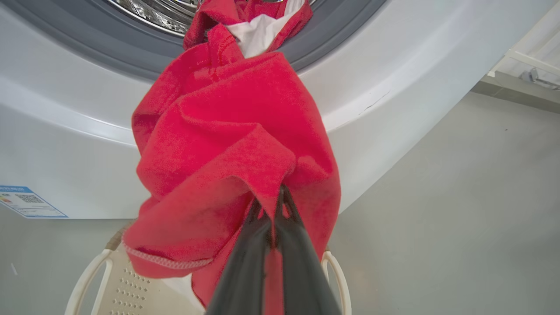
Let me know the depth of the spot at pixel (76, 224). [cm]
38.2
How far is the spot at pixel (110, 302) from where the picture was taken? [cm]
25.2
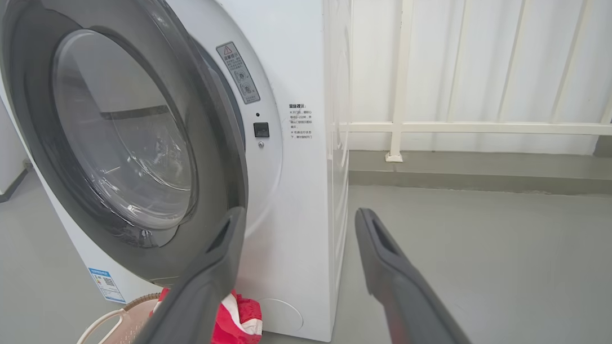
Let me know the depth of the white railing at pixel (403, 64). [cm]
115.3
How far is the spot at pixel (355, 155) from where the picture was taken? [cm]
140.2
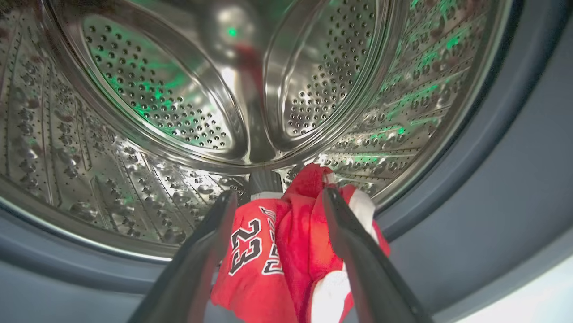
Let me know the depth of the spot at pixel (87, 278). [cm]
14.7
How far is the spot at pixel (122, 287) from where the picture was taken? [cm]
15.3
